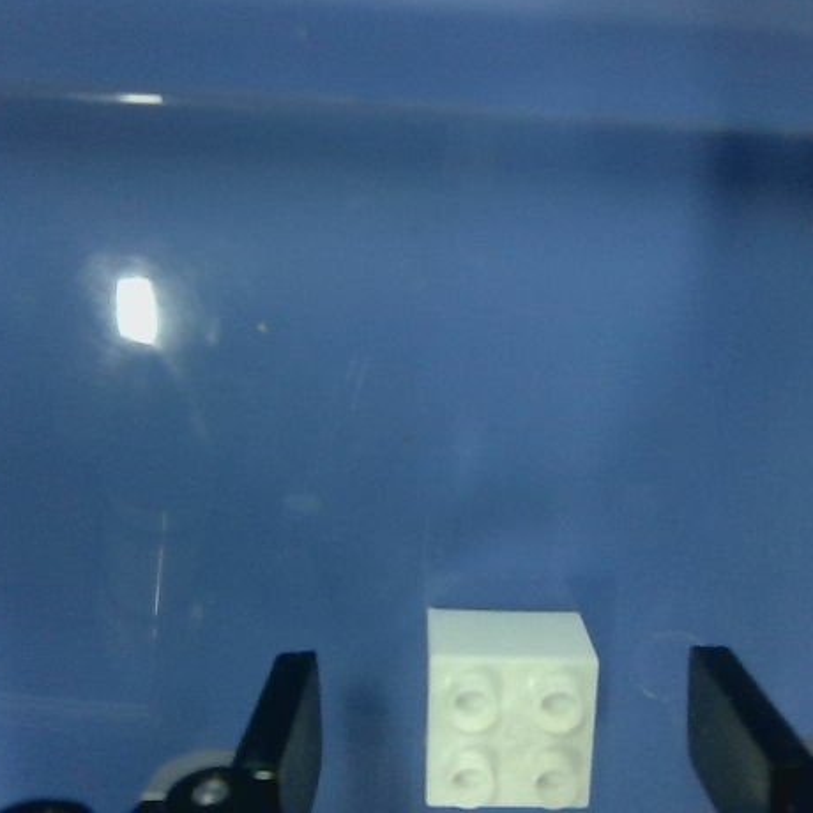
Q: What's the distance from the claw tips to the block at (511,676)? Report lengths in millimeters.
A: 7
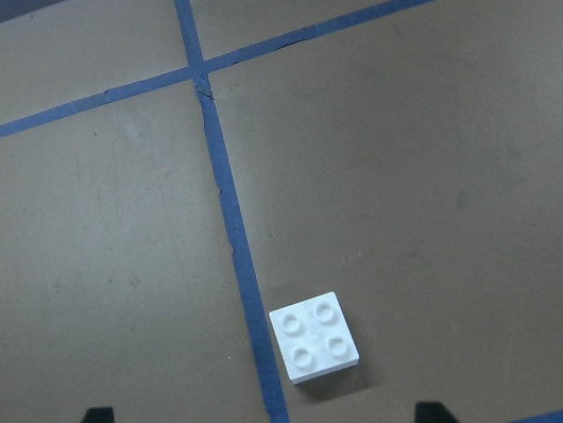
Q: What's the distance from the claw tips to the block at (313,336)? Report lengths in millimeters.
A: 68
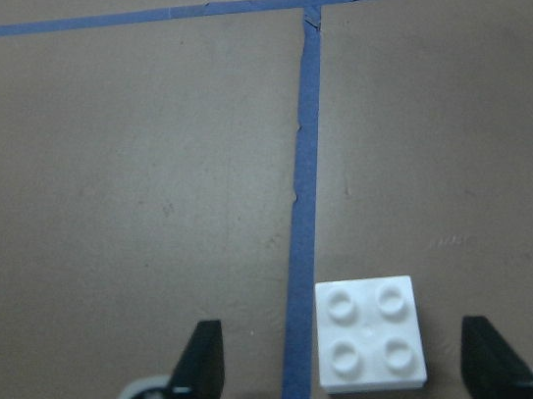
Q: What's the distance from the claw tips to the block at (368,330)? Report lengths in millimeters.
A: 20
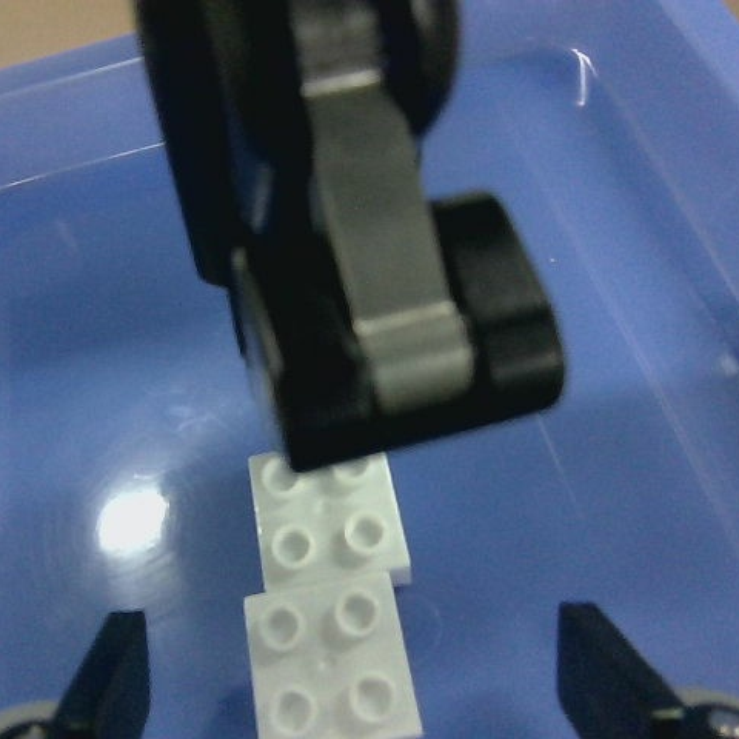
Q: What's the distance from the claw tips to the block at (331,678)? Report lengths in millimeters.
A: 18
